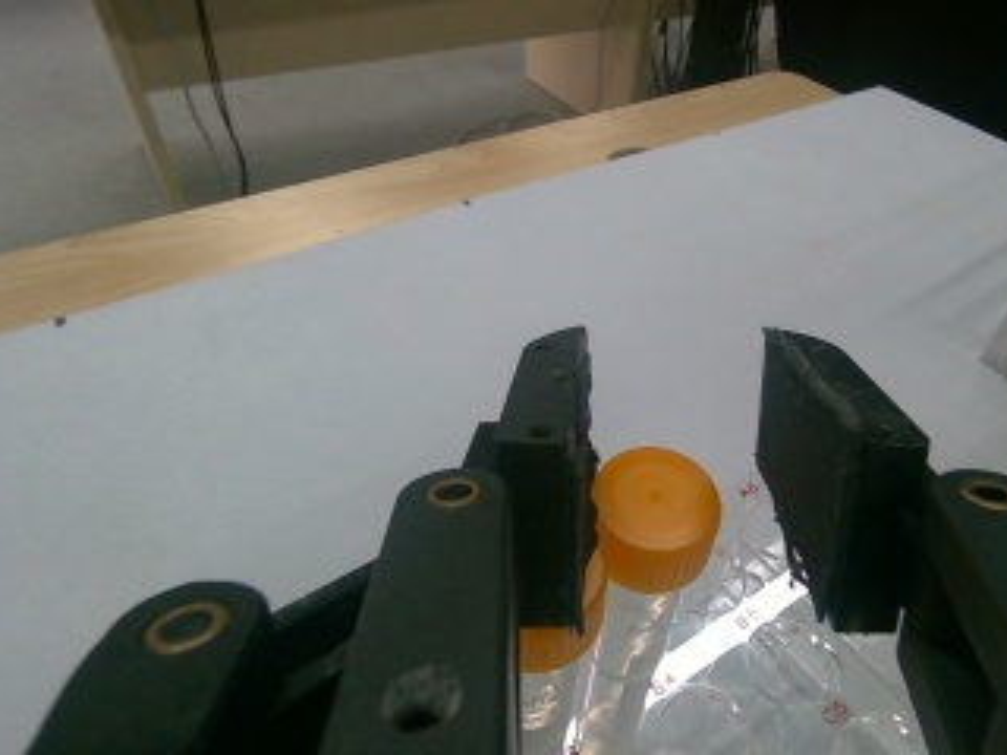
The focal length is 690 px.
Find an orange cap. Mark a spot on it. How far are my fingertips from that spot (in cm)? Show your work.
Where the fingertips would meet: pixel (667, 389), depth ≈ 11.2 cm
Orange cap: pixel (656, 495), depth ≈ 10.5 cm
Forward = object depth − fingertip depth = 10.5 − 11.2 = -0.7 cm
Right of the fingertips ≈ -0.2 cm
Down from the fingertips ≈ 1.6 cm
Distance = √(forward² + right² + down²) = √((-0.7)² + (-0.2)² + 1.6²) = 1.8 cm
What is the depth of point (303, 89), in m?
2.10
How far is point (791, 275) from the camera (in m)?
0.37
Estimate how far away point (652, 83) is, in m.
1.83
